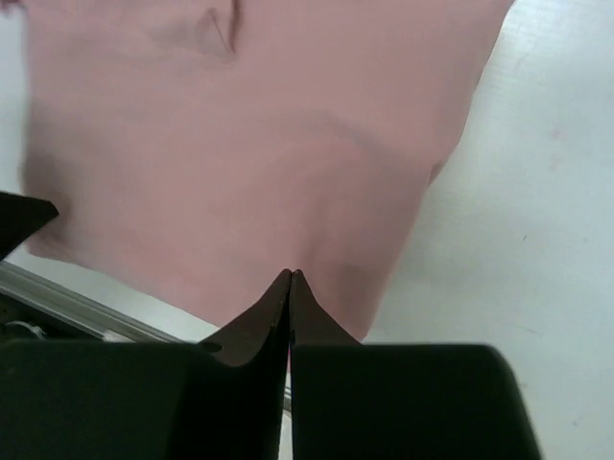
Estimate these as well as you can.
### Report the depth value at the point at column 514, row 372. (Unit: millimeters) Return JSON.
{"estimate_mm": 300}

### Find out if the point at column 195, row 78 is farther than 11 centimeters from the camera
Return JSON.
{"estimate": true}

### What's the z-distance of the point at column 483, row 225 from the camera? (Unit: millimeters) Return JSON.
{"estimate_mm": 268}

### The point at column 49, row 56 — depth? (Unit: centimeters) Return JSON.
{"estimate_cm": 28.8}

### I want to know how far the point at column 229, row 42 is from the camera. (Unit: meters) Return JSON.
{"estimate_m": 0.242}

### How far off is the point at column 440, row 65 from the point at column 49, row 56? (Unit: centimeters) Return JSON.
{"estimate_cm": 29.0}

